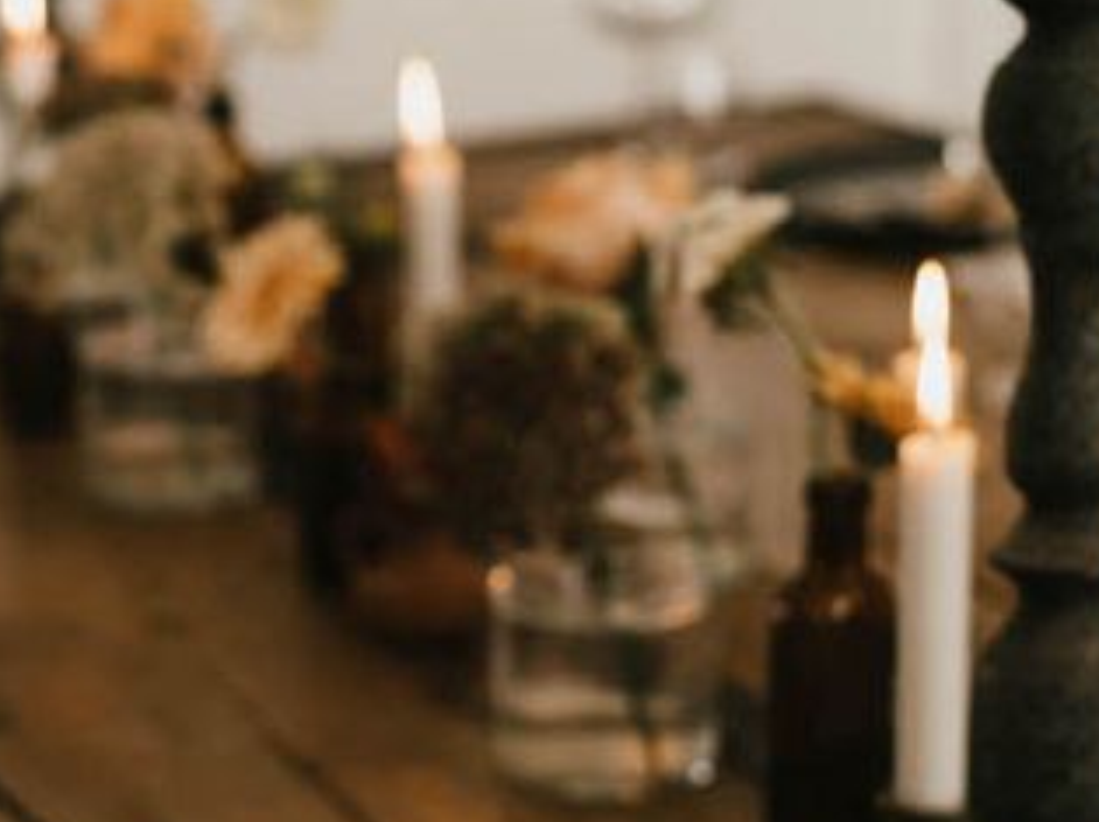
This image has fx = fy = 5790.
the white pillar candle at (932,571) / the brown glass bottle at (827,694) distance: 0.09 m
camera depth of the brown glass bottle at (827,694): 1.75 m
range offset pixel (236,624) behind the black candlestick holder at (1062,624): 0.47 m
